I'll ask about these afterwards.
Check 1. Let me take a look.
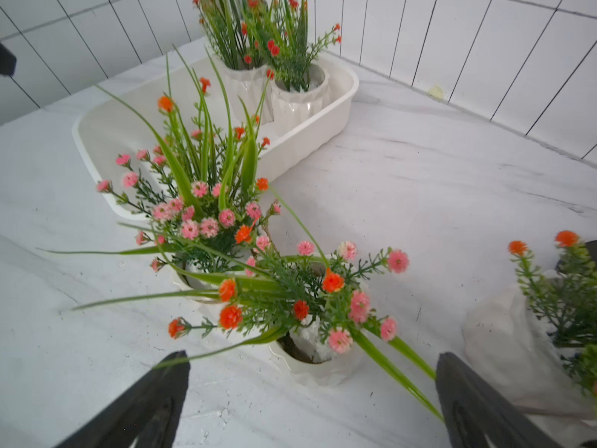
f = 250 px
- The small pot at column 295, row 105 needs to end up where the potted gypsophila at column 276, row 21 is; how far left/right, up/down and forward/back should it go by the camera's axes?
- left 0.017 metres, up 0.070 metres, back 0.050 metres
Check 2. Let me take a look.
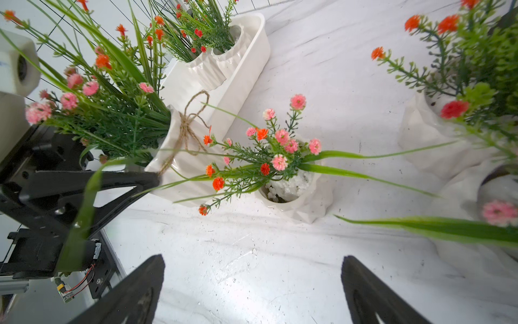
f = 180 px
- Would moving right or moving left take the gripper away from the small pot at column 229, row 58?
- right
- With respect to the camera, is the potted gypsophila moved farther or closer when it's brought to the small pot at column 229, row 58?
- farther
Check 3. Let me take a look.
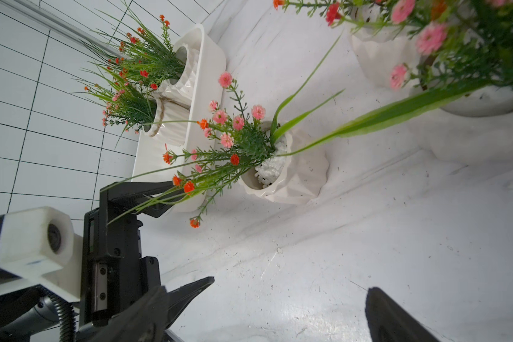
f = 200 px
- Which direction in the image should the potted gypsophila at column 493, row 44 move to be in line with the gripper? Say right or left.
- left
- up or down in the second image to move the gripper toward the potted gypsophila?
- up
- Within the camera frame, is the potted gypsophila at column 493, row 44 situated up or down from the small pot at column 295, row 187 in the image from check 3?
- up
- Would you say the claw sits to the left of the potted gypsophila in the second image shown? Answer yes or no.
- yes
